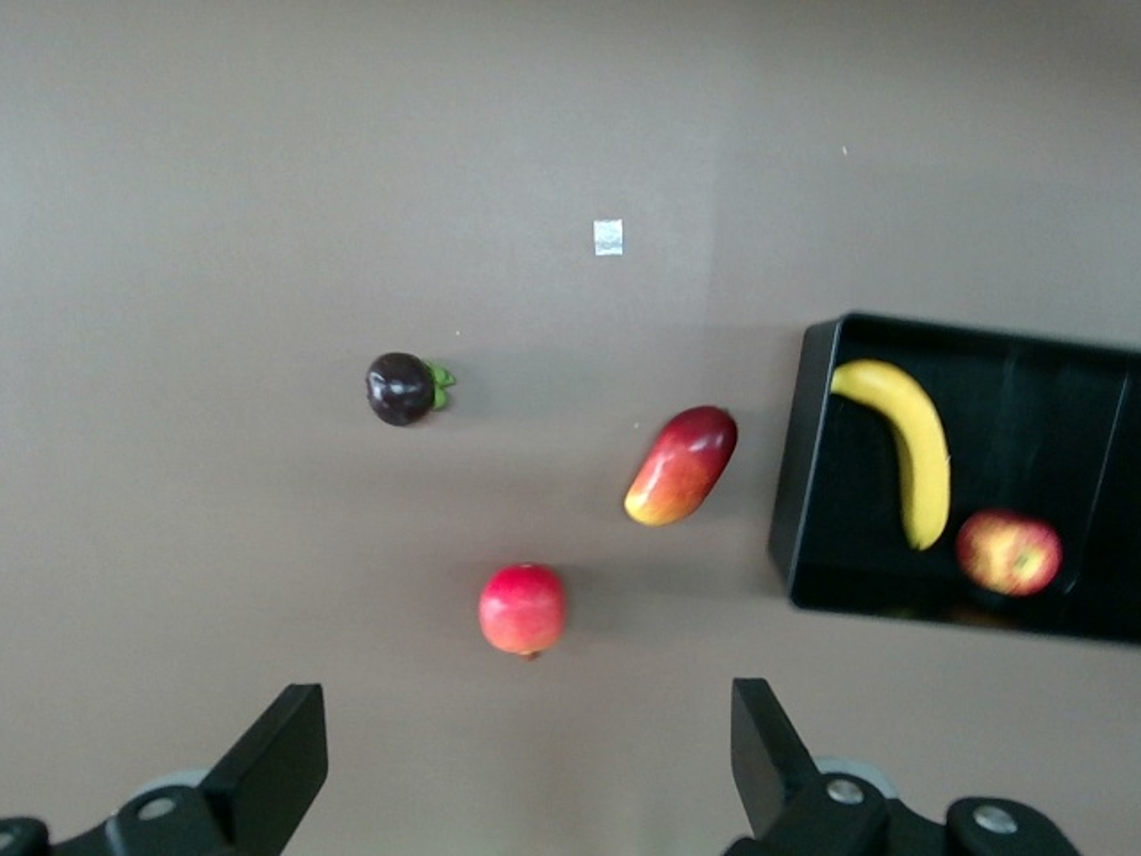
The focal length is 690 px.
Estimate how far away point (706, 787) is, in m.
0.693
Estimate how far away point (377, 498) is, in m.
0.642
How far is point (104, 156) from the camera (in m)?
0.591
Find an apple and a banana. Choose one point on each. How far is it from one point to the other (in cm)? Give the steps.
Apple: pixel (1008, 551), depth ~ 59.2 cm
Banana: pixel (878, 384), depth ~ 58.7 cm
Offset in the image plane ~ 18.5 cm
Depth offset = 59.2 - 58.7 = 0.5 cm
Total distance = sqrt(offset in the image plane**2 + depth offset**2) = sqrt(18.5**2 + 0.5**2) = 18.5 cm
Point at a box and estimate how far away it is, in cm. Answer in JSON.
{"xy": [1040, 414], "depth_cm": 63.3}
